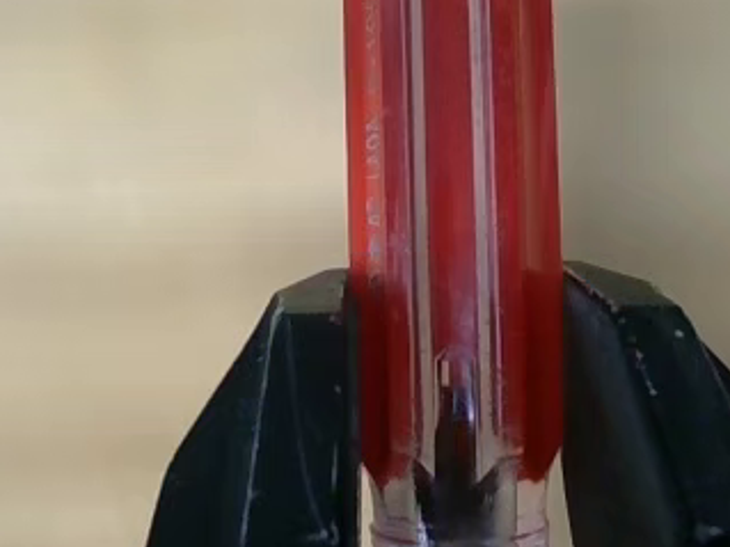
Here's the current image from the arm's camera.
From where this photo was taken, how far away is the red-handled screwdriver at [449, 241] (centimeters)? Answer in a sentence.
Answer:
The distance from the camera to the red-handled screwdriver at [449, 241] is 9.1 centimeters.
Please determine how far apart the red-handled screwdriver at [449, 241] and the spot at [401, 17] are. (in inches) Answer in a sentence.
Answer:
Measured in 3D, the distance from the red-handled screwdriver at [449, 241] to the spot at [401, 17] is 0.9 inches.
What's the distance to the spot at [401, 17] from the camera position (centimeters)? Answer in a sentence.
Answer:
Relative to the camera, the spot at [401, 17] sits at a depth of 9.3 centimeters.
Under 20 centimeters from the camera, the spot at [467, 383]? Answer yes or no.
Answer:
yes
